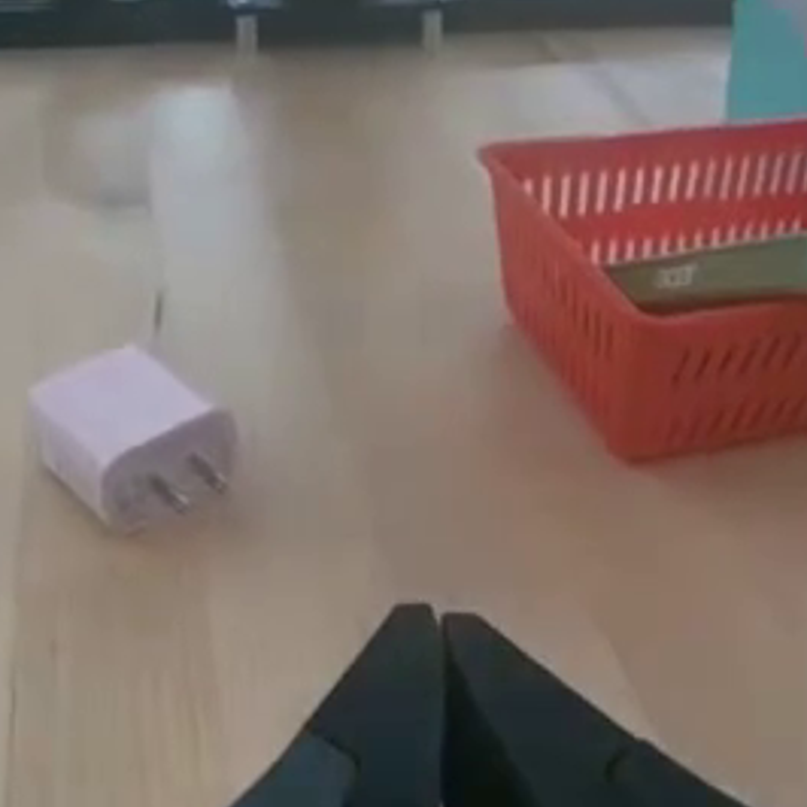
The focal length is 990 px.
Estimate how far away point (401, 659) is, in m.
0.090
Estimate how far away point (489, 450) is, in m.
0.290
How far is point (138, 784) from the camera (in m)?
0.203
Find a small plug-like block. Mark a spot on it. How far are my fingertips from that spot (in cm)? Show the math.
Where the fingertips would meet: at (461, 673), depth: about 10.9 cm
Small plug-like block: at (135, 441), depth: about 24.6 cm
Ahead = object depth - fingertip depth = 24.6 - 10.9 = 13.7 cm
Right of the fingertips: about -6.8 cm
Down from the fingertips: about -3.5 cm
Total distance = sqrt(ahead^2 + right^2 + down^2) = sqrt(13.7^2 + (-6.8)^2 + (-3.5)^2) = 15.7 cm
